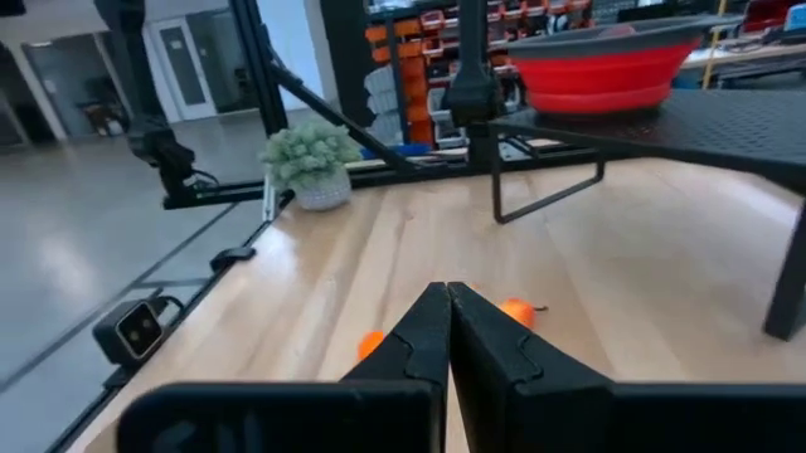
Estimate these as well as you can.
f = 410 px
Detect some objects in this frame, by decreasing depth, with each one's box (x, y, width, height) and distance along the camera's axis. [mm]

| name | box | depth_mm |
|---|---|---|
| white door | [150, 18, 67, 102] | 4835 |
| orange storage bin | [409, 121, 24, 24] | 2893 |
| orange storage bin | [407, 103, 22, 20] | 2824 |
| orange storage bin | [404, 74, 24, 25] | 2748 |
| orange storage bin | [400, 57, 24, 22] | 2669 |
| orange storage bin | [365, 19, 56, 24] | 2511 |
| orange storage bin | [422, 38, 23, 20] | 2337 |
| orange storage bin | [419, 10, 27, 20] | 2194 |
| potted green plant | [259, 122, 102, 88] | 609 |
| black metal rack | [487, 91, 319, 249] | 317 |

